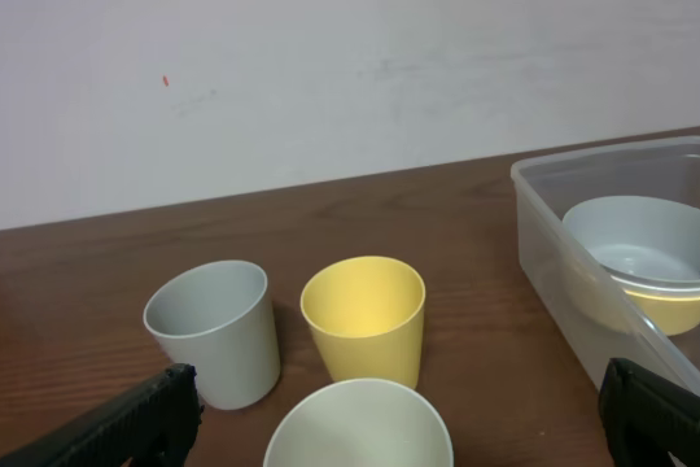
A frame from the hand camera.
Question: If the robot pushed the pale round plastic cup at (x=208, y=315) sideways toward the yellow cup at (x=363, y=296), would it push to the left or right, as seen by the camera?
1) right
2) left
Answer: 1

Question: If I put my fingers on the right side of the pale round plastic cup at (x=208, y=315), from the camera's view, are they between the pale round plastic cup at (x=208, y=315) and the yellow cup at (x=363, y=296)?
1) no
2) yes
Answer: 2

